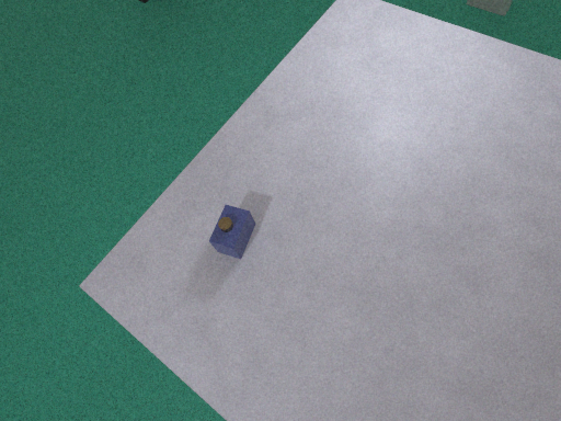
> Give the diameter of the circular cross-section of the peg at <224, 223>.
About 0.020 metres.
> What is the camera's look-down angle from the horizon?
About 63 degrees.
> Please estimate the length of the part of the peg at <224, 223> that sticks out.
About 0.010 metres.
